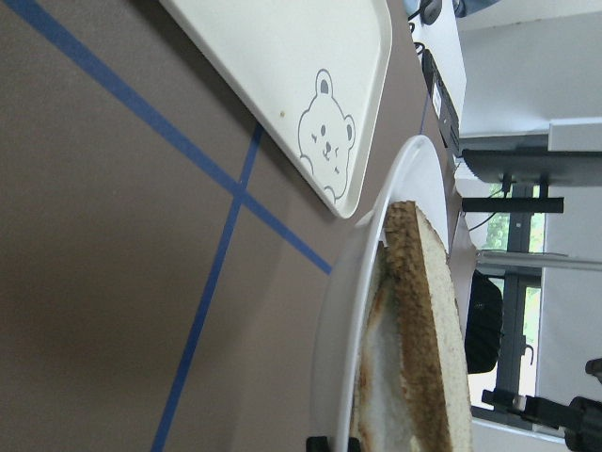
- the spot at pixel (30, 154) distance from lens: 7.2 in.
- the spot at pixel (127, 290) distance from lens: 9.0 in.
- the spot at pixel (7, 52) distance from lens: 6.8 in.
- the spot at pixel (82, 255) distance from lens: 8.1 in.
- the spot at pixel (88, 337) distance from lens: 8.3 in.
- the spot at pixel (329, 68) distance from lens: 16.5 in.
